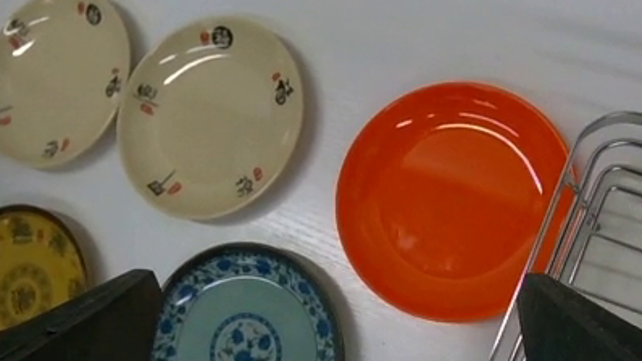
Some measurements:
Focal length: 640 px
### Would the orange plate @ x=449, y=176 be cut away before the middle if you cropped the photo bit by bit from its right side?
Yes.

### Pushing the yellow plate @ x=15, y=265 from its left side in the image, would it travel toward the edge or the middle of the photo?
The middle.

